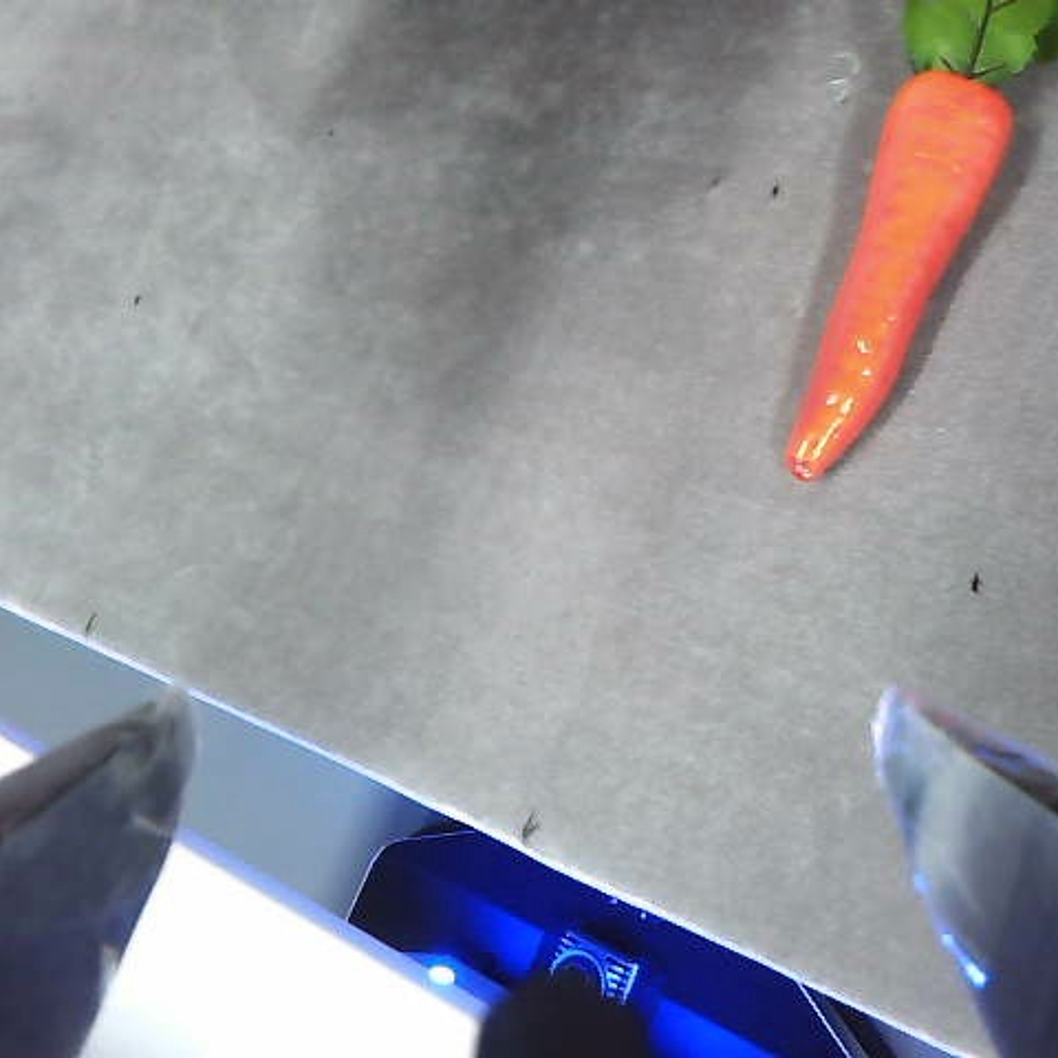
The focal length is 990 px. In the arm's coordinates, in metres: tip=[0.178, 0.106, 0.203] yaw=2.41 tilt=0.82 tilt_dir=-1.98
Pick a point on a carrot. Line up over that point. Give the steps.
Carrot: at (900, 241)
Where the gripper would land: (745, 844)
Gap right in the image ≈ 0.067 m
Gap up in the image ≈ 0.180 m
Image right, in the arm's axes = (cos(yaw), sin(yaw)) = (cos(2.41), sin(2.41)) = (-0.744, 0.668)
Image up, in the arm's axes = (-sin(yaw), cos(yaw)) = (-0.668, -0.744)
Move = gap right × image right + gap up × image up = 0.067 × (-0.744, 0.668) + 0.180 × (-0.668, -0.744) = (-0.170, -0.089) m
Target = tip + move = (0.178, 0.106) + (-0.170, -0.089) = (0.008, 0.017) m
Length of the move = √((-0.170)² + (-0.089)²) = 0.192 m
Lined up already (within 0.02 m)? 0.192 ≥ 0.02, so no
